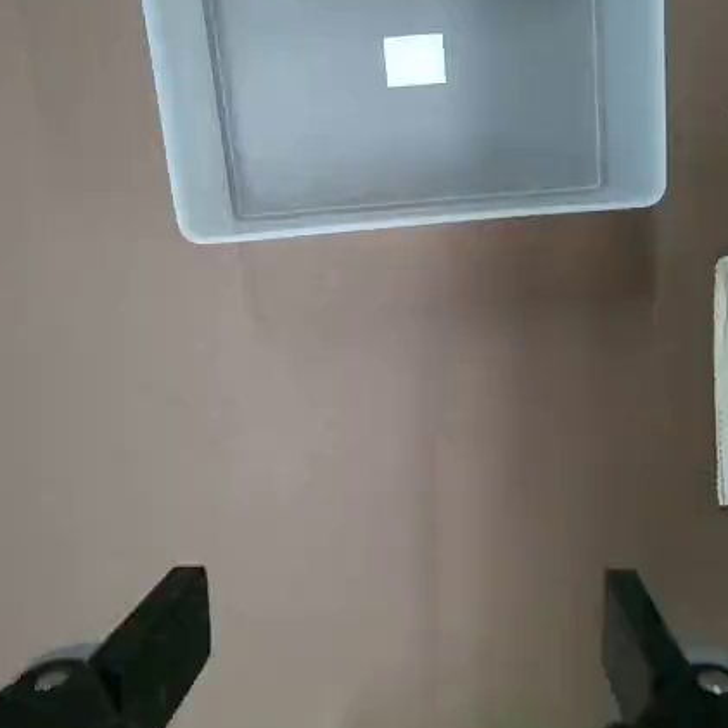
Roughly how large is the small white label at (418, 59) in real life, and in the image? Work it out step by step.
Real size: about 4.5 cm
Edges: (386, 62), (445, 58)
Size in pixels = sqrt((445 - 386)^2 + (62 - 58)^2) = 59 px
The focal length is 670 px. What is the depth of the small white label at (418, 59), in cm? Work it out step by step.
Distance = focal length * real size / size in pixels = 670 * 4.5 / 59 = 51.1 cm
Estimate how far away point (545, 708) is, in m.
0.649
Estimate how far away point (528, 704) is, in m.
0.647
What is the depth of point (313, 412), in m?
0.571
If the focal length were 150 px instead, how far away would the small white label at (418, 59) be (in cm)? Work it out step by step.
Distance = focal length * real size / size in pixels = 150 * 4.5 / 59 = 11.4 cm
